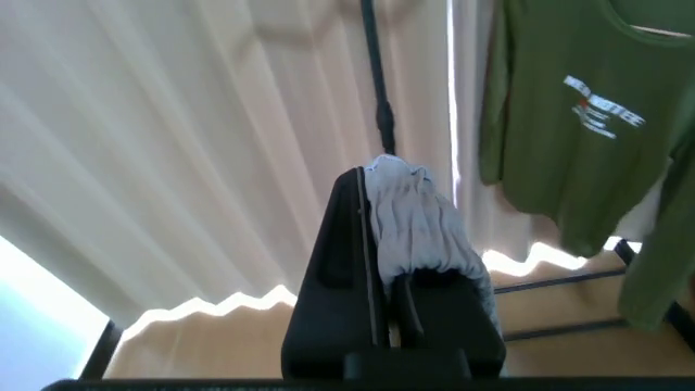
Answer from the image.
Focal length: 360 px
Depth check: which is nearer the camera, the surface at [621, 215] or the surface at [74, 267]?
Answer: The surface at [621, 215]
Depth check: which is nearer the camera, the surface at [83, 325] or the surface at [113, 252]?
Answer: The surface at [113, 252]
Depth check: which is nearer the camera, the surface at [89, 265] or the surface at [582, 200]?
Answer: The surface at [582, 200]
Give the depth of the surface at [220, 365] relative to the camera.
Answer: Approximately 1.29 m
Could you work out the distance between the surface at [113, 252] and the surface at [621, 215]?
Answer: Approximately 1.46 m
